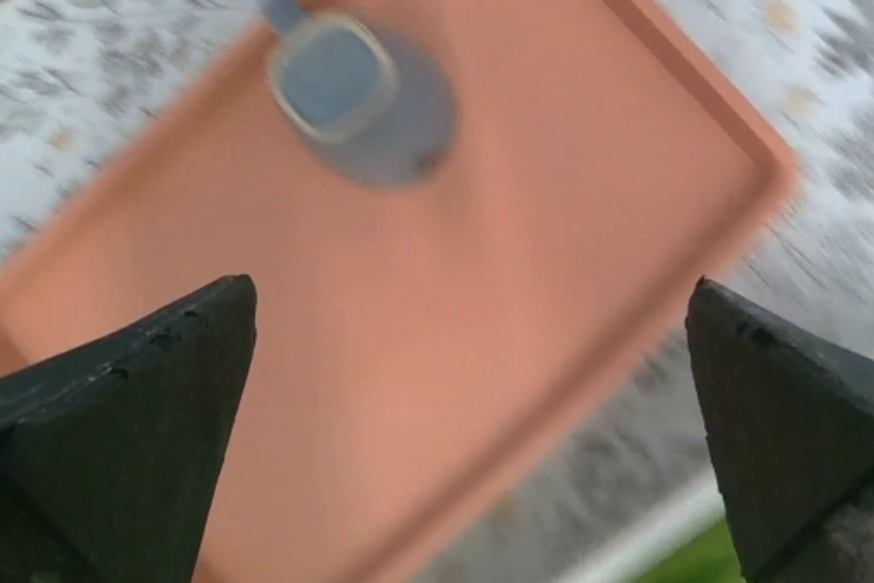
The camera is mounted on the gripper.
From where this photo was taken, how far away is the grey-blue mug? Approx. 10.4 inches.
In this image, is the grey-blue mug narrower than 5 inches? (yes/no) Yes.
